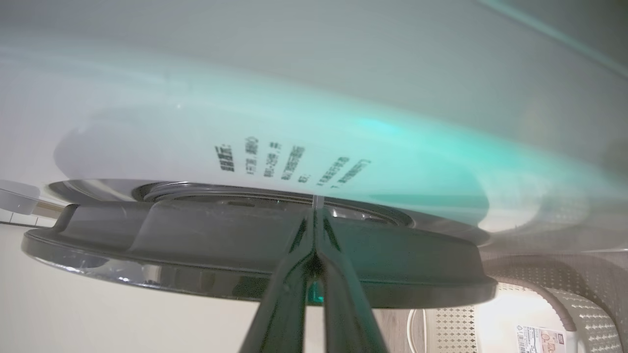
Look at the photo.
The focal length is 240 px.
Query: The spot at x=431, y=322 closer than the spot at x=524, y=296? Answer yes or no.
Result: No.
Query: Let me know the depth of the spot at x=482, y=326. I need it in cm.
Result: Around 52.3 centimetres.
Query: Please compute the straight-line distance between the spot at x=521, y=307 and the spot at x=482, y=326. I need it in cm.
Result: Around 10.8 centimetres.
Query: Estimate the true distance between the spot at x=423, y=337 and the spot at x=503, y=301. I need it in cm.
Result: Around 18.1 centimetres.
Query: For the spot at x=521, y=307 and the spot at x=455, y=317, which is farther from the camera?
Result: The spot at x=455, y=317.
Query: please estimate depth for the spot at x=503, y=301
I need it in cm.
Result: Around 48.6 centimetres.
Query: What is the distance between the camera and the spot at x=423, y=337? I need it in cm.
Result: Around 51.5 centimetres.
